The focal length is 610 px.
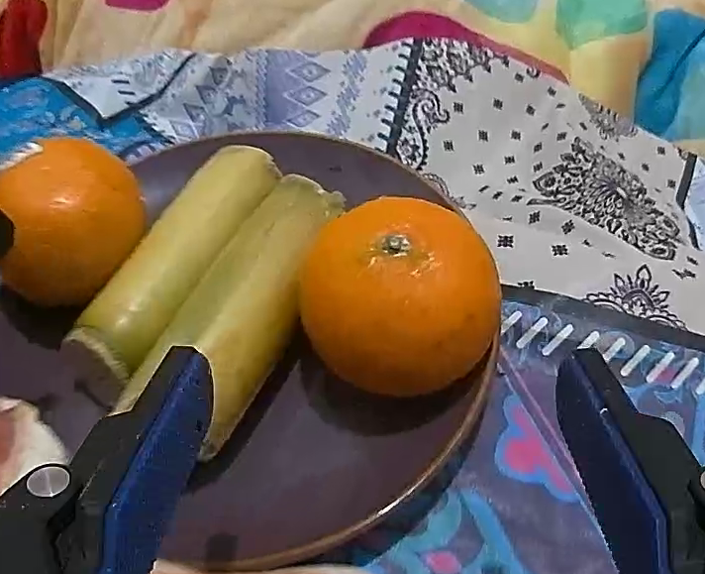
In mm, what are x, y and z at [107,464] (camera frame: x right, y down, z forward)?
(-36, 27, 83)

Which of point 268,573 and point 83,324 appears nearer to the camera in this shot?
point 268,573

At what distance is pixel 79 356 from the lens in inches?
7.63

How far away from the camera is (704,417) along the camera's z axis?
18.9 cm

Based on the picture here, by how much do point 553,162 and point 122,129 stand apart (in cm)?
30.5

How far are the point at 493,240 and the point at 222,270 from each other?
0.362ft

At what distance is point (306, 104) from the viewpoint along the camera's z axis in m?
0.405

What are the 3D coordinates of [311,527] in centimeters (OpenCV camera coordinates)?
(-1.2, 6.8, 16.4)

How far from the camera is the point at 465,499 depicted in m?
0.185

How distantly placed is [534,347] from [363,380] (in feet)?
0.231

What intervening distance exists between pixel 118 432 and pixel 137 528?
1.7 centimetres

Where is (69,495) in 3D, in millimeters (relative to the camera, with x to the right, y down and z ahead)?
(-39, 29, 75)

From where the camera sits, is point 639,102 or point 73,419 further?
point 639,102

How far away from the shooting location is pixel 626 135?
36.4 cm

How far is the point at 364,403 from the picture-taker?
201 mm

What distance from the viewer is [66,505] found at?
73 millimetres

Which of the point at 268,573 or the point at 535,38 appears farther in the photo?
the point at 535,38

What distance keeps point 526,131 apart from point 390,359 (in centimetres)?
23.4

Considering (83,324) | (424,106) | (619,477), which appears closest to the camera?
(619,477)

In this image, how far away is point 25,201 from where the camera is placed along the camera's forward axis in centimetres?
19.4

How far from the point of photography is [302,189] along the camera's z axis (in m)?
0.218

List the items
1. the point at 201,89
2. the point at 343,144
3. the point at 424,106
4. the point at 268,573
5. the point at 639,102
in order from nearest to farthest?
the point at 268,573 < the point at 343,144 < the point at 424,106 < the point at 639,102 < the point at 201,89

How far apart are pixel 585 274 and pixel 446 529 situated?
0.109m
